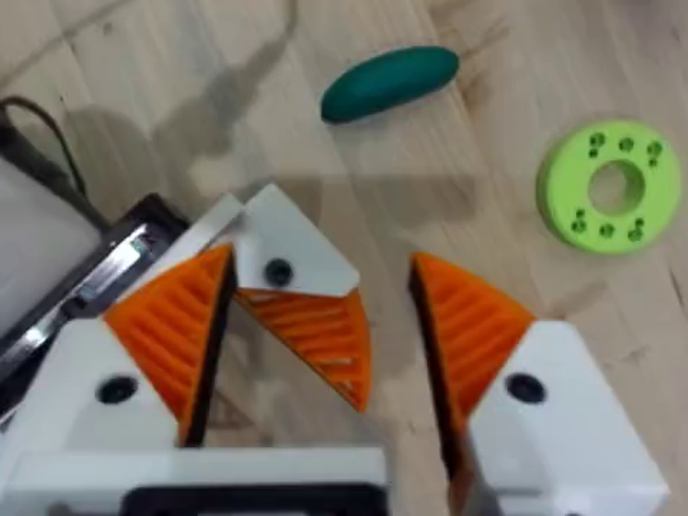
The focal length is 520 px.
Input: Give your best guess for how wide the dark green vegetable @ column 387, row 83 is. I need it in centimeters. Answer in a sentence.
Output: The true width of the dark green vegetable @ column 387, row 83 is 3.4 centimeters.
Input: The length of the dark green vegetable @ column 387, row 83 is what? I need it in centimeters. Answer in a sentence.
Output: End to end, the dark green vegetable @ column 387, row 83 spans about 9.1 centimeters.
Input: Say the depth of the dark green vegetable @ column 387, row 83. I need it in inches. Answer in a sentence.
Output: The dark green vegetable @ column 387, row 83 lies at roughly 12.7 inches from the camera.
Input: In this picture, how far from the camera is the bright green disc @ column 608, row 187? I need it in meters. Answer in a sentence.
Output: The camera sees the bright green disc @ column 608, row 187 at a depth of 0.356 meters.
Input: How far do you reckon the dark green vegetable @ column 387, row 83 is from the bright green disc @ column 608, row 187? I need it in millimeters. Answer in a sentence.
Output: distance from the dark green vegetable @ column 387, row 83 to the bright green disc @ column 608, row 187 is roughly 170 millimeters
